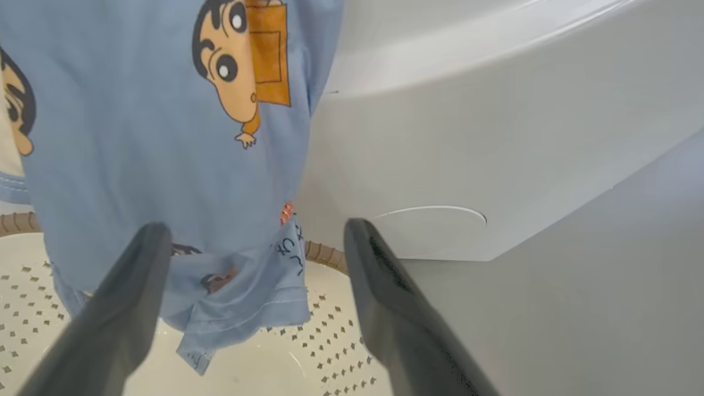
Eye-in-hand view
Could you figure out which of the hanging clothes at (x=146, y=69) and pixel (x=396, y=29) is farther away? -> Pixel (x=396, y=29) is the farther one.
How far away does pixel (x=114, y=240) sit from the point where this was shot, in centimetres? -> Pixel (x=114, y=240) sits about 16.0 centimetres away.
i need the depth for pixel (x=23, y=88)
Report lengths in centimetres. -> Estimated at 12.0 centimetres.
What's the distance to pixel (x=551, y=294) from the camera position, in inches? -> It's about 18.5 inches away.
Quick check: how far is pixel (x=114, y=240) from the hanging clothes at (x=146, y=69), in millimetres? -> Just about 72 millimetres.
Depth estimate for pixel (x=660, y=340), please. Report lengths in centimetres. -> Its depth is about 48.0 centimetres.
